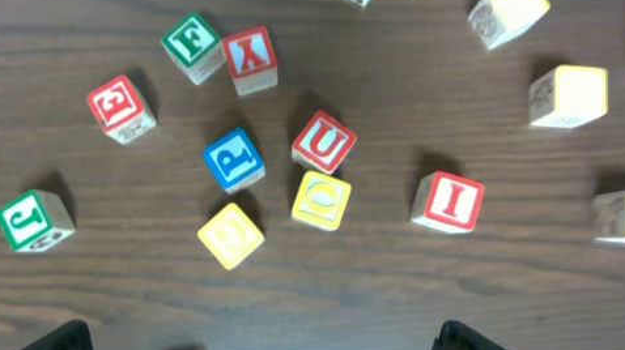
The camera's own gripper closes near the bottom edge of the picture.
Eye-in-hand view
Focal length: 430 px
What distance separates the block seen at [34, 220] from the camera? (Unit: m) Round it. Tell me briefly.

0.27 m or so.

Tell me the sideways offset of the block seen at [34, 220] relative to the end effector. (Unit: m) Round it. Tell me briefly.

Something like 0.14 m to the left.

Gripper aimed at the yellow cube seen at [232, 235], within 0.028 m?

no

how far is the yellow cube seen at [232, 235] in front of gripper along the direction its pointing
(Unit: m) Round it. Tell me briefly.

0.15 m in the pointing direction.

